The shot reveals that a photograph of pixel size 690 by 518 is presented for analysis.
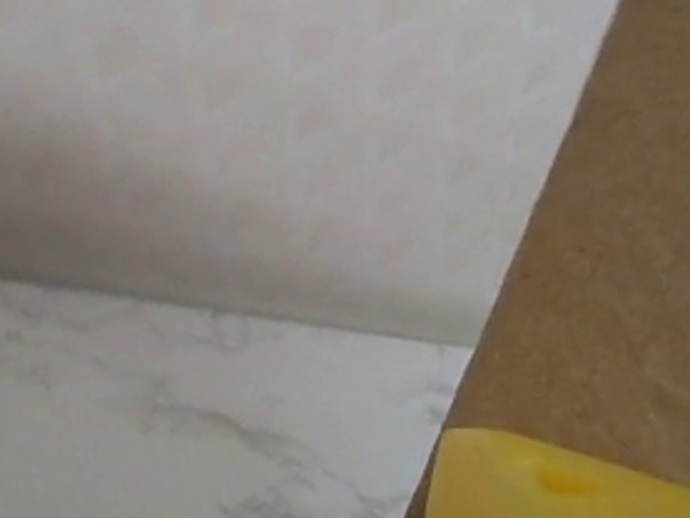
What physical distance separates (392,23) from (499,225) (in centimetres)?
21.8

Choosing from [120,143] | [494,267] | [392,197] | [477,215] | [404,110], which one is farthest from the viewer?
[494,267]

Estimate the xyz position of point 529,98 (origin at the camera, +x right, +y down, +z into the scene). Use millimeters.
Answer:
(107, -96, 591)

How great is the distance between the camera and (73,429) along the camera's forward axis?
403 mm

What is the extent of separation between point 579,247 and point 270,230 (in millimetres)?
459

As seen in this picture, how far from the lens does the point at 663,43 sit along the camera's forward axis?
0.392 ft

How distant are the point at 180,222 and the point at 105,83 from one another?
11.0cm

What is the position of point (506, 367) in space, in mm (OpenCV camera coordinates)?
(16, 11, 102)

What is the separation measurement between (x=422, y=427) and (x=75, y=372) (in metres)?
0.229

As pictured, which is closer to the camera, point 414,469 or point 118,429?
point 118,429

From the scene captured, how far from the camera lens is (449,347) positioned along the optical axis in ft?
2.296

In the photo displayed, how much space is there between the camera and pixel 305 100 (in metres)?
0.503

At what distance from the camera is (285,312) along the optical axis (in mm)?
604

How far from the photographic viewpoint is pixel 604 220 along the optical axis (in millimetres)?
111

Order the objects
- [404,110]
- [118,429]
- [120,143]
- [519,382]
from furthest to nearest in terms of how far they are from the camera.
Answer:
[404,110]
[120,143]
[118,429]
[519,382]

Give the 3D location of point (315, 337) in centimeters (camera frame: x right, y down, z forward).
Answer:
(-1.9, 4.6, 59.3)

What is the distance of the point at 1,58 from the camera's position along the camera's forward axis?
15.63 inches

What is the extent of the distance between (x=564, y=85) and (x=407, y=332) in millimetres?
198

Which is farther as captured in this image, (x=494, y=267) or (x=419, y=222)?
(x=494, y=267)

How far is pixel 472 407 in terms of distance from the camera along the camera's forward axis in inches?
3.90

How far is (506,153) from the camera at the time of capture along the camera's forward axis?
2.032 ft

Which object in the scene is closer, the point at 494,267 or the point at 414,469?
the point at 414,469
